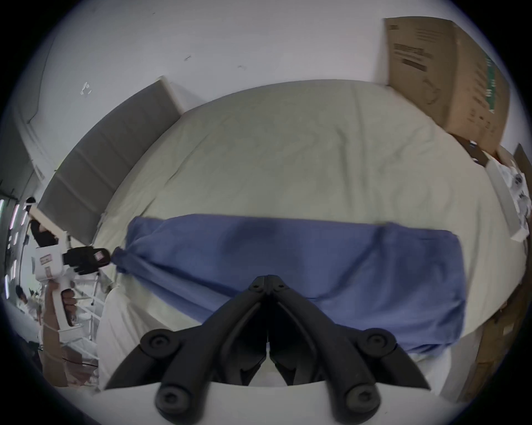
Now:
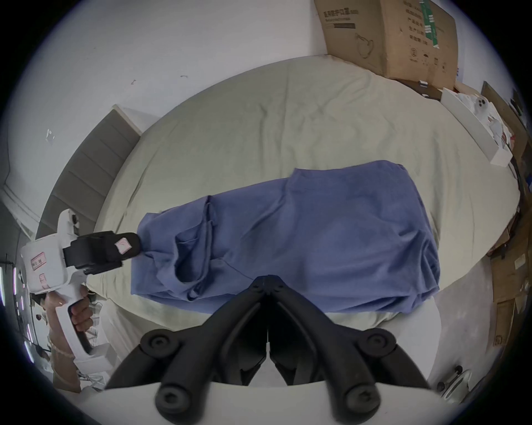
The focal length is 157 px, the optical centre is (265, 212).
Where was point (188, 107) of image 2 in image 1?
[243, 101]
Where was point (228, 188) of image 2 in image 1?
[310, 215]
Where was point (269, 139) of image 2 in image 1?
[353, 172]
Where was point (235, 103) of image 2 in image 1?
[304, 113]
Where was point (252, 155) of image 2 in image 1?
[336, 185]
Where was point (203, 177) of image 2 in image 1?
[275, 191]
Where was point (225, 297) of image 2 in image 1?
hidden
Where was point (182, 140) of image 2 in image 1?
[241, 135]
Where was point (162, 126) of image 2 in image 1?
[210, 112]
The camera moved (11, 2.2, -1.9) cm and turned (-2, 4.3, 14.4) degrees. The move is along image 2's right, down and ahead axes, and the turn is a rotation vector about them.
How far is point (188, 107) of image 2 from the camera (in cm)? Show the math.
Same point in image 1: (243, 101)
Lens distortion: too large to triangulate
Estimated depth ≈ 64.7 cm
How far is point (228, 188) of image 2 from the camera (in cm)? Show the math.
Same point in image 1: (310, 215)
Lens distortion: small
With the camera's turn undone = (310, 215) rotated by (2, -4.3, -14.4) degrees = (296, 200)
Disparity in x = 296 - 228 = 68 px
Pixels from centre = 296 - 265 = 31 px
Depth = (focal length × move right - pixels from centre × move ahead) / disparity = (157 × 11 - 31 × (-1.9)) / 68 = (1727 - (-58.9)) / 68 = 1785.9 / 68 = 26.3 cm
